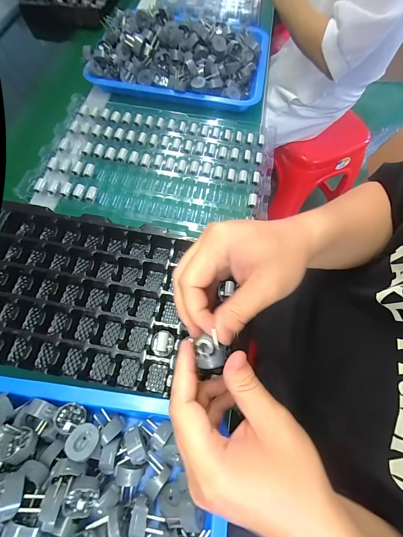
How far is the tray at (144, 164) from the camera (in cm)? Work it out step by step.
Endpoints: (42, 150), (270, 191)
Physical size ≈ 36.8 cm
Size in pixels = √((270 - 42)² + (191 - 150)²) = 232 px
Focal length ≈ 250 px
Depth = focal length × physical size / size in pixels = 250 × 36.8 / 232 = 39.7 cm
